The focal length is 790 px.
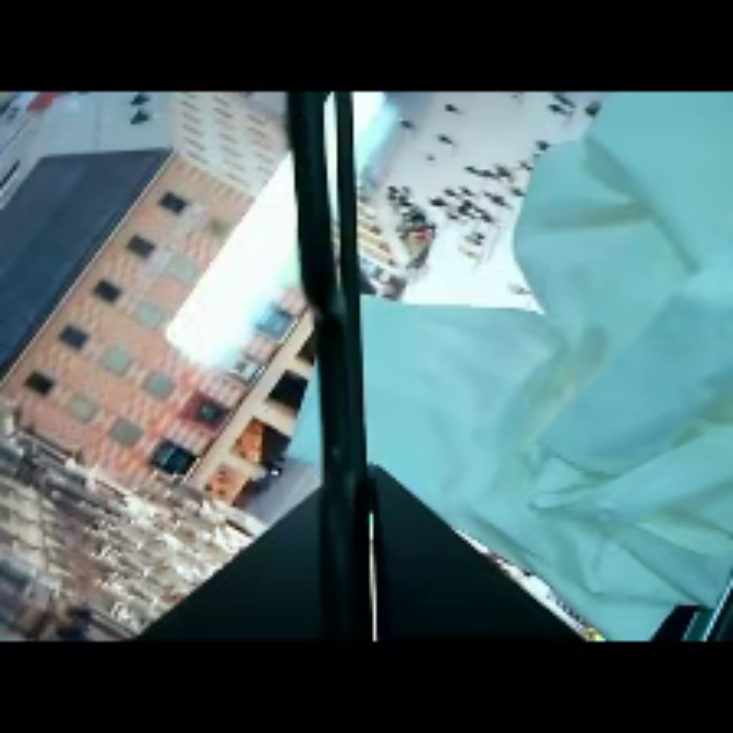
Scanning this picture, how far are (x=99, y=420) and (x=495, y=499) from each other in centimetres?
25.0

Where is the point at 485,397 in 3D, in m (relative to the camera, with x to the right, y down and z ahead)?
(0.089, 0.011, 0.485)

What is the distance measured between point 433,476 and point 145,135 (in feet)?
0.978

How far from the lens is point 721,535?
17.31 inches

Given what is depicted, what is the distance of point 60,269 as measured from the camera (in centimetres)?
51.6

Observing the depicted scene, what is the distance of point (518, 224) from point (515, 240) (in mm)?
11

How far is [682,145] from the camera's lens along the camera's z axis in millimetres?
476

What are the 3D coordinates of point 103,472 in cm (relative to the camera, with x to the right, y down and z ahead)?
(-14.8, 5.8, 48.7)

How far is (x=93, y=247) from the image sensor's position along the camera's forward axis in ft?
1.703

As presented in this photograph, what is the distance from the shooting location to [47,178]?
52.9 cm

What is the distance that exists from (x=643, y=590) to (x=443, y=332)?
0.626ft

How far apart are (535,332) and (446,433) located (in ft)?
0.279

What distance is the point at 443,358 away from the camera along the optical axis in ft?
1.609

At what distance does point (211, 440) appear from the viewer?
489 mm

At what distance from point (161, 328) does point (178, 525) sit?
0.126 metres

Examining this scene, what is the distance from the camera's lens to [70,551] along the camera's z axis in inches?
18.79

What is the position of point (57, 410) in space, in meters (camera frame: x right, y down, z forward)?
(-0.180, 0.020, 0.497)

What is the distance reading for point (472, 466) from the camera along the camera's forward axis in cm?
47.7
